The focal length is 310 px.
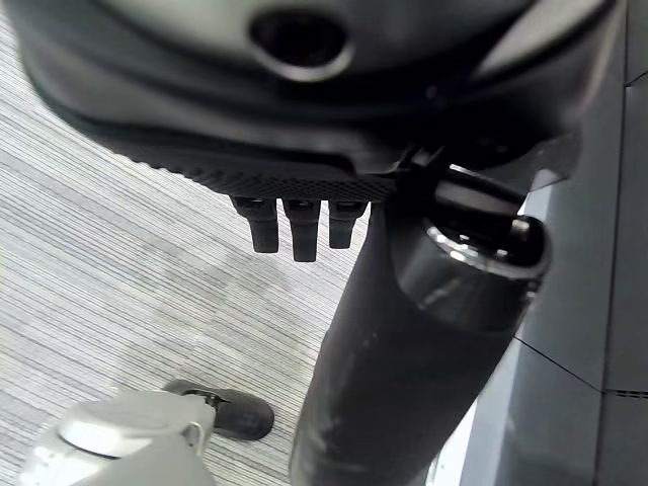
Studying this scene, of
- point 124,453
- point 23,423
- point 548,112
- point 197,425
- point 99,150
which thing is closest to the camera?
point 548,112

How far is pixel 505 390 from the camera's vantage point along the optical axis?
55.0 cm

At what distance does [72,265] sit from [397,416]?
0.64 m

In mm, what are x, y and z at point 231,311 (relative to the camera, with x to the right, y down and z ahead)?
(-202, 107, 579)

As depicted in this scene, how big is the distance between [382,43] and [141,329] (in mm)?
612

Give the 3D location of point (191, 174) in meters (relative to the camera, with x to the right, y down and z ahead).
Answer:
(-0.034, -0.018, 0.070)

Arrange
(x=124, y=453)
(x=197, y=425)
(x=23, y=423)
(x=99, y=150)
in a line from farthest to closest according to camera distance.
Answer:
(x=99, y=150) > (x=23, y=423) > (x=197, y=425) > (x=124, y=453)

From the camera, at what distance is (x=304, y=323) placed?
2.033 ft

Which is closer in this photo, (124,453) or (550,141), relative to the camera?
(550,141)

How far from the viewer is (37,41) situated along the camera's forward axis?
4.2 cm

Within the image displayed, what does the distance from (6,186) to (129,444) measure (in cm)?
56.3

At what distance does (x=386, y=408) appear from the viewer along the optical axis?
6.3 cm

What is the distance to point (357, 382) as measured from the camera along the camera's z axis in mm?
63

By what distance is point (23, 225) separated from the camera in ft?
1.64

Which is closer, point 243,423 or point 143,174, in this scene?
point 243,423

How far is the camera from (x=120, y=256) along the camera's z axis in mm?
538

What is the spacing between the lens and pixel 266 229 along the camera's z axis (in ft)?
0.63

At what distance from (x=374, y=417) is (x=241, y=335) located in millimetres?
558

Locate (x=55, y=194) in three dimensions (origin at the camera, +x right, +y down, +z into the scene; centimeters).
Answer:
(-48.4, -10.2, 52.3)

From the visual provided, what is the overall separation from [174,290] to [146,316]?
6.1 cm

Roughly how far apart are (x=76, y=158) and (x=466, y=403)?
2.355ft

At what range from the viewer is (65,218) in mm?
522
